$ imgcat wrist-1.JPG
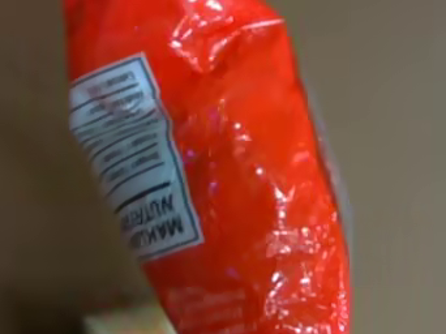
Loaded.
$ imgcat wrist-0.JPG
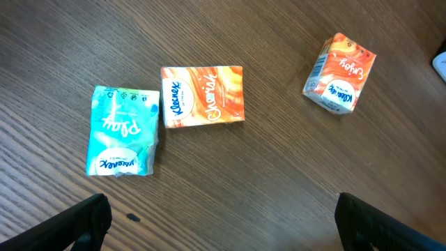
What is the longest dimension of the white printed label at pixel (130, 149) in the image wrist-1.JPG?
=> Roughly 3.0 centimeters.
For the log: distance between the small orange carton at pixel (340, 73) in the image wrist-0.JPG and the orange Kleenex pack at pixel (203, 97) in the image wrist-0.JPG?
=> It's about 14.8 centimeters.
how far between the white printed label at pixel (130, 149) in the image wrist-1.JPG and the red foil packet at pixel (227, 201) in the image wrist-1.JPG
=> 1.7 centimeters
